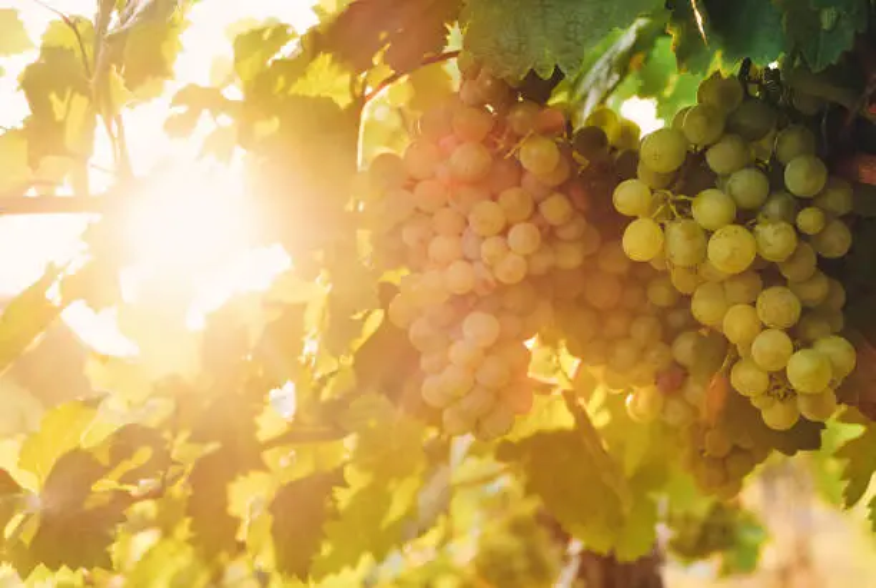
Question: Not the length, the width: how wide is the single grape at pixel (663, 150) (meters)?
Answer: ~0.016 m

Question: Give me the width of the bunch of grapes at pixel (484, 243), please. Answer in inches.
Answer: ~3.9 in

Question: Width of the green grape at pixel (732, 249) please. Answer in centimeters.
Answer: ~1.7 cm

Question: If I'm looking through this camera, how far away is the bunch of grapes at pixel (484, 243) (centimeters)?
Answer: ~55.1 cm

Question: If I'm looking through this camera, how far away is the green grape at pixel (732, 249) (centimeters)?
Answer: ~50.0 cm

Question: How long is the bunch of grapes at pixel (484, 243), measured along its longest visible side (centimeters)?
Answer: ~14.2 cm

